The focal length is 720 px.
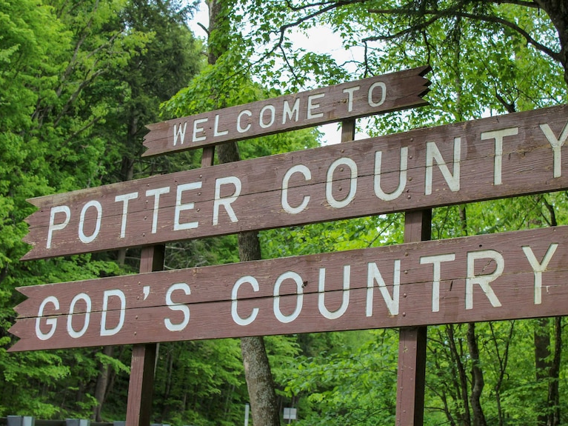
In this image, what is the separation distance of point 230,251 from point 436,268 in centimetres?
2310

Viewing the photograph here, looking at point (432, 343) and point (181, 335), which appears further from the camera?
point (432, 343)

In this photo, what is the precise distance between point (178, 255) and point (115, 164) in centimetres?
496

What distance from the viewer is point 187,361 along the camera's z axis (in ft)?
86.6

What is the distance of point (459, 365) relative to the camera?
1078 centimetres

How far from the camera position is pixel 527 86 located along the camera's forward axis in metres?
12.5

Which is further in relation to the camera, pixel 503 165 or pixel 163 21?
pixel 163 21

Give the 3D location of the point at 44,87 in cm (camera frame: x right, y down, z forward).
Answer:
(-686, -361, 2082)

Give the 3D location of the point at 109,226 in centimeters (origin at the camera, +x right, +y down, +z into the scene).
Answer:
(-123, 9, 510)

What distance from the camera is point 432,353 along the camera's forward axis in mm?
12310

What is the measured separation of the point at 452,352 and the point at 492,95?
4.20m

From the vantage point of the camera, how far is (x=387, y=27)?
37.9ft

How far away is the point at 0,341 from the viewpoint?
55.0 ft

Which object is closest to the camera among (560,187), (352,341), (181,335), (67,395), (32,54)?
(560,187)

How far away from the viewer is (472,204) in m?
12.9

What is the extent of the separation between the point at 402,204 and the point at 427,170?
233 millimetres

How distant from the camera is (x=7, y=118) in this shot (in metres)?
18.7

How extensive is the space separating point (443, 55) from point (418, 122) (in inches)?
44.7

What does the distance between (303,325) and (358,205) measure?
29.7 inches

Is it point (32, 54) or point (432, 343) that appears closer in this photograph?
point (432, 343)

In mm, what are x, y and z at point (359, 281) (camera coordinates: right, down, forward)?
(417, 376, 3976)

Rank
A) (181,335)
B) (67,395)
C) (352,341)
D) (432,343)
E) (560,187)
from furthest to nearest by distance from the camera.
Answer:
(352,341) > (67,395) > (432,343) > (181,335) > (560,187)

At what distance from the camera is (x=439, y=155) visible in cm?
396
